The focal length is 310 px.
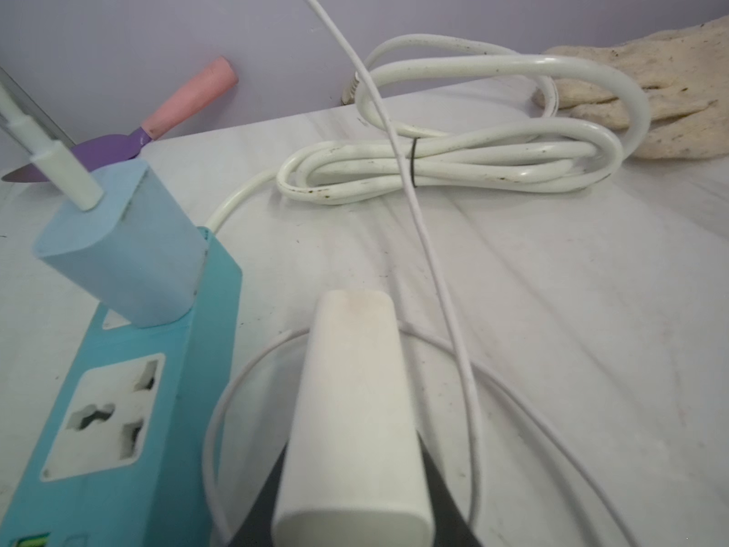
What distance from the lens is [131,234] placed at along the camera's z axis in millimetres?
92

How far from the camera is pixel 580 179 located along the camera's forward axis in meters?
0.15

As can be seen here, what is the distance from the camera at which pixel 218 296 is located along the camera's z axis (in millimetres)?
133

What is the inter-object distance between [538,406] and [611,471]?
0.90 inches

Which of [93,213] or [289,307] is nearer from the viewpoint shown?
[93,213]

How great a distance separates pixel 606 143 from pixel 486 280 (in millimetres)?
90

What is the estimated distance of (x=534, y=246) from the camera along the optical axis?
0.14 meters

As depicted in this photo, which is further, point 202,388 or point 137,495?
point 202,388

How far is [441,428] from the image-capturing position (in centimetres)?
10.6

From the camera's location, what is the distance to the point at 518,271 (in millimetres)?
136

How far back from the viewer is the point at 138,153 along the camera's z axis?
28.5 centimetres

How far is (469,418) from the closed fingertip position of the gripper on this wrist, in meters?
0.04

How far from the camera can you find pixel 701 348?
0.11m

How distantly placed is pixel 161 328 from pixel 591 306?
0.16 m

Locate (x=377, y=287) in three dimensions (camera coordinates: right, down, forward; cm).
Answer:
(0.6, 0.6, 14.2)

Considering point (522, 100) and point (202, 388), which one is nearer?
point (202, 388)

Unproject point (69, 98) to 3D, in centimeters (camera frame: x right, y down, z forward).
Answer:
(-37.2, -20.7, 37.6)

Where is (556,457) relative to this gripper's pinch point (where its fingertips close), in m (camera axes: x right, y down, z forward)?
(0.061, 0.004, 0.000)

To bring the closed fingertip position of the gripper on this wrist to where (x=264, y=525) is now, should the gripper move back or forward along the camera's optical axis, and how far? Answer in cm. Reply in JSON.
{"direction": "back", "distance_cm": 3.8}

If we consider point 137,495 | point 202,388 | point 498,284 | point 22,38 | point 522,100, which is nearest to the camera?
point 137,495

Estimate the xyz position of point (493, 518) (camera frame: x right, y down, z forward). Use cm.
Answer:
(3.7, 6.7, 9.0)

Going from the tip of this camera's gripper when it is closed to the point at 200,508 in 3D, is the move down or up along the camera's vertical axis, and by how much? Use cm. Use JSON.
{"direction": "down", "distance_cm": 2.1}

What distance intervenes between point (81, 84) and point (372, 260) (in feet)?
1.51

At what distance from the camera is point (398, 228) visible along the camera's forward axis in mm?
161

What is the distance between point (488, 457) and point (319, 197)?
0.451ft

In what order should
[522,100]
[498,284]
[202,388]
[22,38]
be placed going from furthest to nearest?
1. [22,38]
2. [522,100]
3. [498,284]
4. [202,388]

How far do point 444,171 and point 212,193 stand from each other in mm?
156
